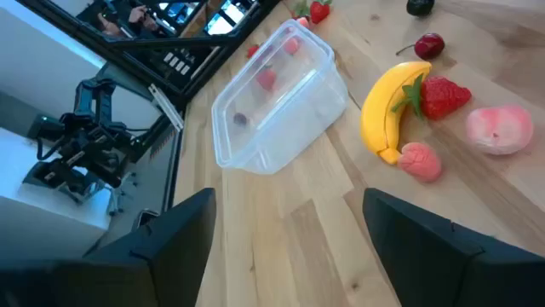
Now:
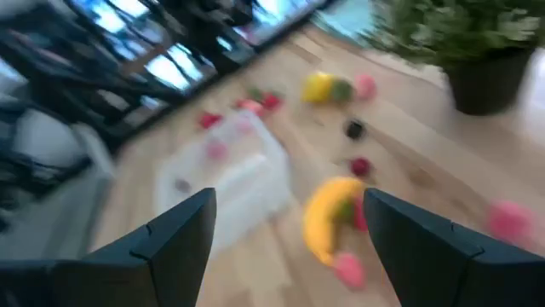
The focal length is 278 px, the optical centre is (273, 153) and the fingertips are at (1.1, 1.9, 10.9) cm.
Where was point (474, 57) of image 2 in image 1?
out of view
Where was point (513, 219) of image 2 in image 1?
out of view
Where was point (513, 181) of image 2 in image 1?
out of view
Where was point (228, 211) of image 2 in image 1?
[281, 132]
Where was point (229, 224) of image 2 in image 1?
[285, 145]
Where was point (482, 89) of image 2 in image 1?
out of view
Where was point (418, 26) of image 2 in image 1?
out of view
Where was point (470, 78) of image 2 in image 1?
out of view
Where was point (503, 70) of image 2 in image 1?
out of view
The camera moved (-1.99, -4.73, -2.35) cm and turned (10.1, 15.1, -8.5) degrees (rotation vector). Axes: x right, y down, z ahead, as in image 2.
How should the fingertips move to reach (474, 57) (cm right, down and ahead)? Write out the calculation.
Same point in image 1: out of view, so can't triangulate
Estimated depth ≈ 24.6 cm
Right of the camera ≈ 18.1 cm
Down from the camera ≈ -8.6 cm
From the fingertips = (right, down, depth) - fingertips = (18.1, -8.6, 24.6) - (1.1, 1.9, 10.9) = (17.0, -10.5, 13.7) cm
Would the fingertips close on that exact spot? no
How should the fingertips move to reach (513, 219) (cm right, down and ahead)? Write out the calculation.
Same point in image 1: out of view, so can't triangulate
Estimated depth ≈ 21.7 cm
Right of the camera ≈ 19.1 cm
Down from the camera ≈ 5.2 cm
From the fingertips = (right, down, depth) - fingertips = (19.1, 5.2, 21.7) - (1.1, 1.9, 10.9) = (18.0, 3.3, 10.8) cm
Would the fingertips close on that exact spot? no
